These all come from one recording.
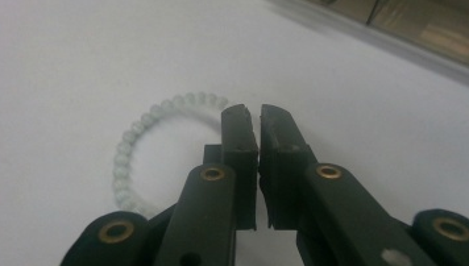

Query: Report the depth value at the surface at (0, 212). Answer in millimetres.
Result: 119 millimeters
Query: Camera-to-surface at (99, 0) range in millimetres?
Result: 187 millimeters
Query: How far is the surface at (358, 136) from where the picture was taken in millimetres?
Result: 131 millimeters
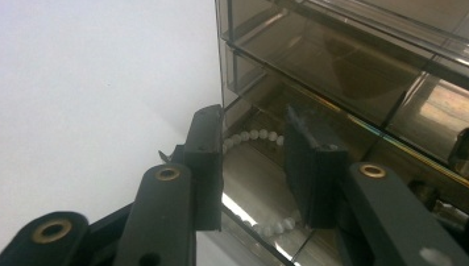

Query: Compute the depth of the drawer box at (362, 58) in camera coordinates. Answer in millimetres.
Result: 92 millimeters
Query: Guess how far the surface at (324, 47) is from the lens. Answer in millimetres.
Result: 99 millimeters
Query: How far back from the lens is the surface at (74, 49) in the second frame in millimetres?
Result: 244 millimeters
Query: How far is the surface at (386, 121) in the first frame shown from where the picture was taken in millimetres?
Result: 134 millimeters
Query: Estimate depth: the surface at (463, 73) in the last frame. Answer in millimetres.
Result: 74 millimeters
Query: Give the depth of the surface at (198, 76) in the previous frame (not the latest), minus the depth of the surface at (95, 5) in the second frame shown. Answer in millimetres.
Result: -131 millimeters
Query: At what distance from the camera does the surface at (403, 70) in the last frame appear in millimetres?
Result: 84 millimeters
